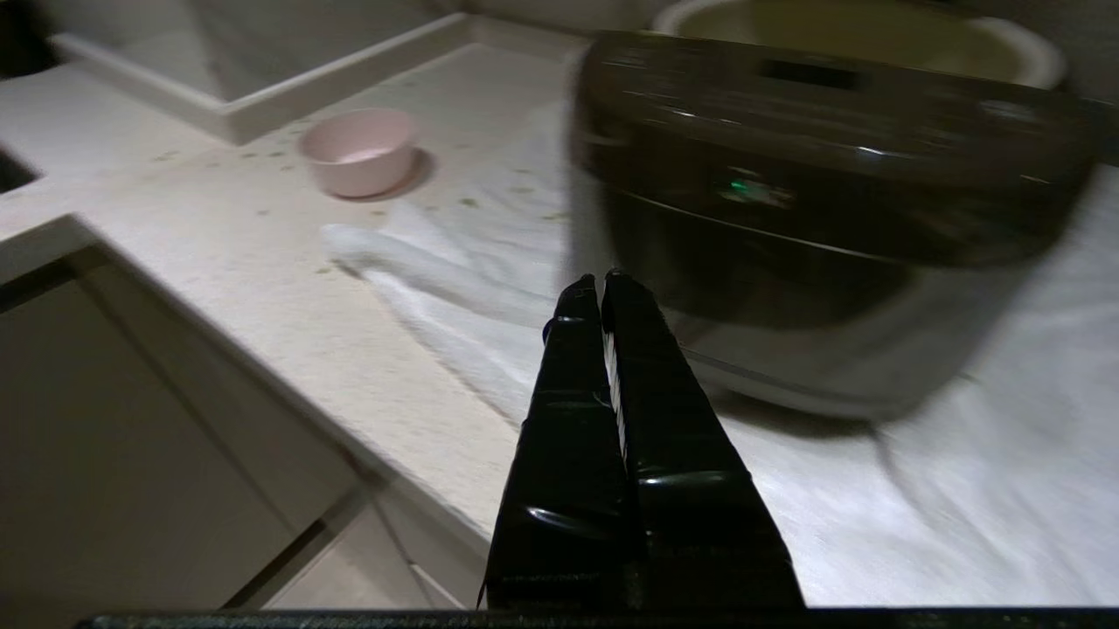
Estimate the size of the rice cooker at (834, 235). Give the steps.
Actual size ≈ 21.4 cm
Edge pixels: (573, 195), (1033, 267)
Apparent size = √((1033 - 573)² + (267 - 195)²) = 466 px
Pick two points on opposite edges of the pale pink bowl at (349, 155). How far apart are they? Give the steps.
Actual size ≈ 10.4 cm
Edge pixels: (307, 164), (413, 142)
Apparent size = √((413 - 307)² + (164 - 142)²) = 108 px
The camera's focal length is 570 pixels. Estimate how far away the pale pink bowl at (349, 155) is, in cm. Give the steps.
Distance = focal length · actual size / apparent size = 570 · 10.4 / 108 = 54.9 cm
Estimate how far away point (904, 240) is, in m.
0.233
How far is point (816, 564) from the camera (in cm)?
28.9
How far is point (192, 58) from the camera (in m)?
0.631
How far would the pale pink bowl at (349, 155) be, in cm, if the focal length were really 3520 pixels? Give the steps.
Distance = focal length · actual size / apparent size = 3520 · 10.4 / 108 = 339.0 cm
